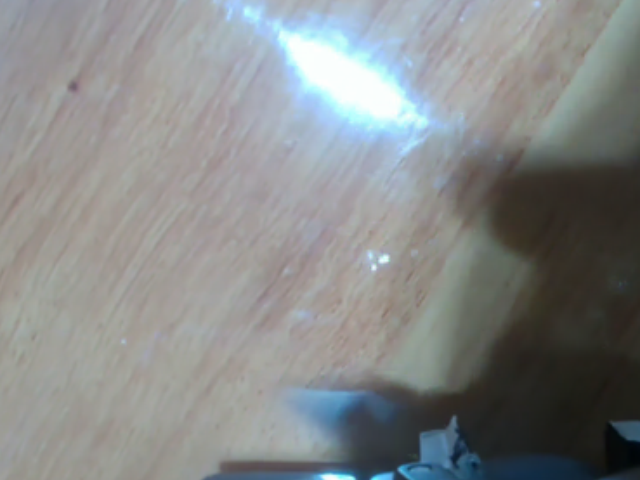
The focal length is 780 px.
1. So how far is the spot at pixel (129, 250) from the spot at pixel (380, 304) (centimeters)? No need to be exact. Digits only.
8
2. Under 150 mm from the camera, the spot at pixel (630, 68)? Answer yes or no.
no
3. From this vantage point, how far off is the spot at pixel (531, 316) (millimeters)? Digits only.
235
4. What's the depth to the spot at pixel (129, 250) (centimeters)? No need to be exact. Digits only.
25
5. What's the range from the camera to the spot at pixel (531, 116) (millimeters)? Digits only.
227
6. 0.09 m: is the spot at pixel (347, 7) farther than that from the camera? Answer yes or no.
yes
